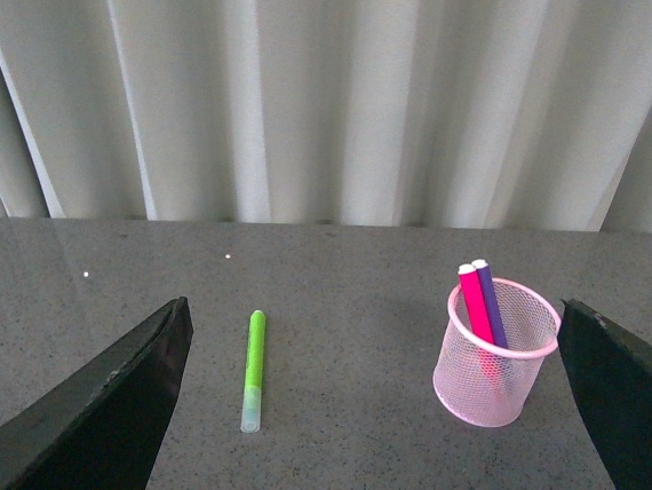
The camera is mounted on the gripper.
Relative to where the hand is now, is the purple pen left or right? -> Right.
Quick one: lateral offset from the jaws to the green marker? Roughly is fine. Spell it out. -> Seventy-eight millimetres to the left.
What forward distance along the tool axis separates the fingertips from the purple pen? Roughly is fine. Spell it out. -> Two hundred twenty-eight millimetres.
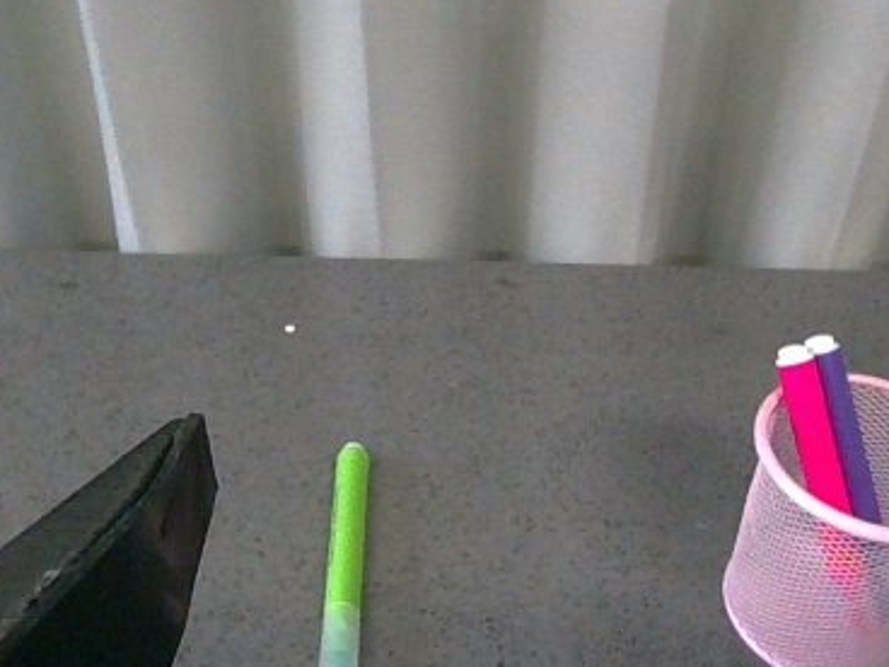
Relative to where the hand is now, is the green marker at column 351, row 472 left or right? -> Left.
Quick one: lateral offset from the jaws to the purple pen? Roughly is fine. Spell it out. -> One hundred nineteen millimetres to the right.
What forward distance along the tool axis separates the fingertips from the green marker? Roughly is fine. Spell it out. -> Two hundred seventy-five millimetres.
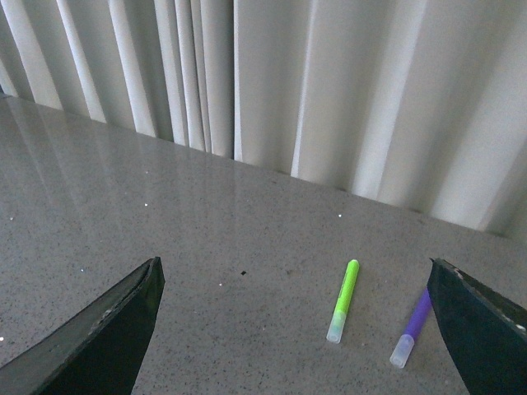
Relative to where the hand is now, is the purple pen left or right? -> Right.
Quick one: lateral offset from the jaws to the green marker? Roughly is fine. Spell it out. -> One hundred nine millimetres to the right.
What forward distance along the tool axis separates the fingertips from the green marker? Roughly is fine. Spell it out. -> Two hundred fifty-five millimetres.
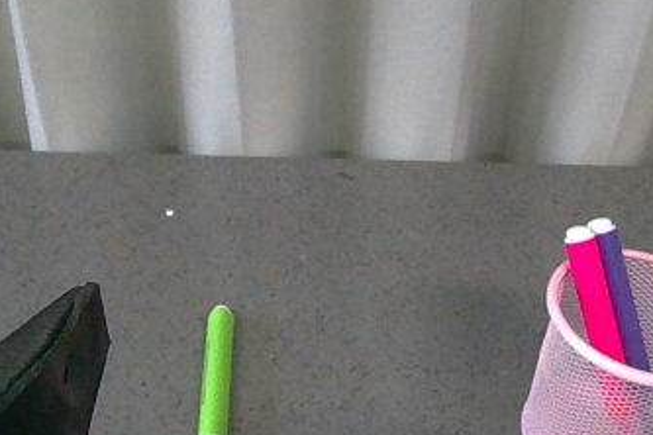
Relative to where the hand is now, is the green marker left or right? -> Left.
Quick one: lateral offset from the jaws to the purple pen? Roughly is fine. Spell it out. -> One hundred seventeen millimetres to the right.
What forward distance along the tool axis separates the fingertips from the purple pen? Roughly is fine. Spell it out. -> Two hundred twenty-six millimetres.
